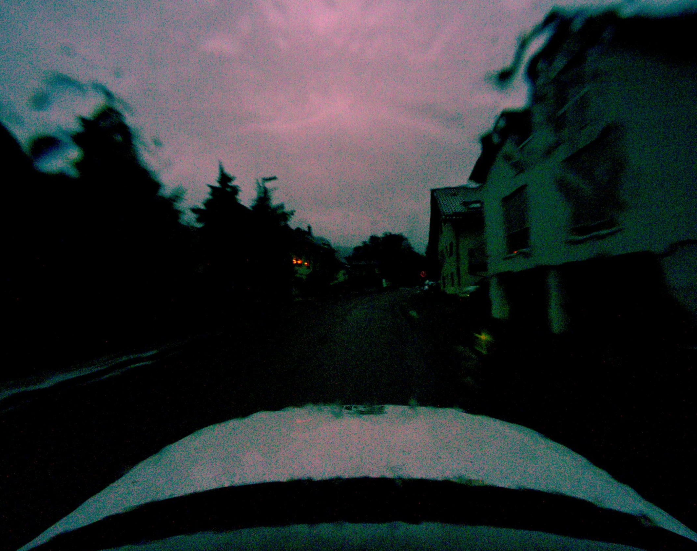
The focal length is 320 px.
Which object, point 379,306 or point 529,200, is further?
point 379,306

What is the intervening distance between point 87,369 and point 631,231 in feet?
36.8

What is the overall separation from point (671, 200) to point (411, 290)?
2820 centimetres

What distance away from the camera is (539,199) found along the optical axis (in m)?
10.00

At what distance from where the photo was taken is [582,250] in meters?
8.17

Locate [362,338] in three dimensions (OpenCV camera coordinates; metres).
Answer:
(0.44, 1.83, 9.26)

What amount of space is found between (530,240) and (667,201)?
14.9 feet

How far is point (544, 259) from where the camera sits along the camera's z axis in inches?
384

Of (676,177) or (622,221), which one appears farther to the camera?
(622,221)

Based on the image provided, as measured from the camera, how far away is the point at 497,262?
1288cm

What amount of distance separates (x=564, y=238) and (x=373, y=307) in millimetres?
13546

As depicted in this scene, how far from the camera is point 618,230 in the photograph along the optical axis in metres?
7.01

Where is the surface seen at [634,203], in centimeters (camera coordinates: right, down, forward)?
(614, -150, 668)

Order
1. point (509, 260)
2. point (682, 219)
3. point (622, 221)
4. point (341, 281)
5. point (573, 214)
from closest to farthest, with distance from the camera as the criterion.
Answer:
point (682, 219)
point (622, 221)
point (573, 214)
point (509, 260)
point (341, 281)

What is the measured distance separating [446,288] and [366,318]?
17.2 m

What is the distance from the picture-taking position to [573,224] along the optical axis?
863 centimetres

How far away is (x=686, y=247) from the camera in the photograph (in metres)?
5.68

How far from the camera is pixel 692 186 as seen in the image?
552cm

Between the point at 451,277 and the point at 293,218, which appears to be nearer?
the point at 293,218

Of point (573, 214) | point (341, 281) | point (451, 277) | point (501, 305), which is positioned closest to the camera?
point (573, 214)

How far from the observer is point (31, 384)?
4970mm

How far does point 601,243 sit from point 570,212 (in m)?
1.46

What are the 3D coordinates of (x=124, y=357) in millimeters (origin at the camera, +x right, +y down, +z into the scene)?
(-4683, 1710, 6750)
